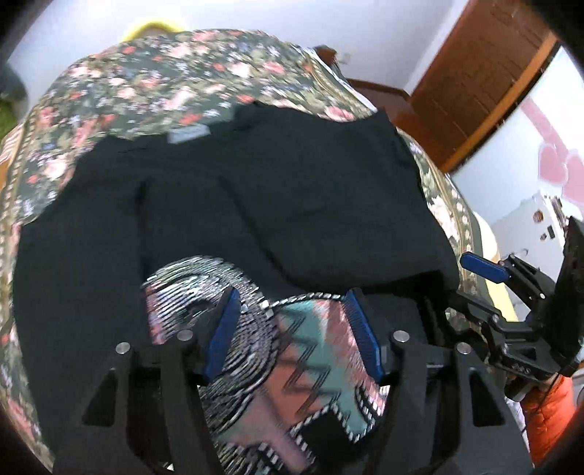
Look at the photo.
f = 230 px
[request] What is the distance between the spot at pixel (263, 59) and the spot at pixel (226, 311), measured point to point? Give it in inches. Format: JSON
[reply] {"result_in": 19.3}
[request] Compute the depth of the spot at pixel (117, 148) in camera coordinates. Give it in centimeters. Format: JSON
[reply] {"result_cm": 13.2}
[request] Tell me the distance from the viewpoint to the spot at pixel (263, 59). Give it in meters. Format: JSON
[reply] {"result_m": 0.362}
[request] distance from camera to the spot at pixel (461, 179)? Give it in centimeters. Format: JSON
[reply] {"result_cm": 100.7}
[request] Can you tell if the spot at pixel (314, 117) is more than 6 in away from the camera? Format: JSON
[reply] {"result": true}
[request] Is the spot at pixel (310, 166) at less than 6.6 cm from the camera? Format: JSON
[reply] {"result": false}
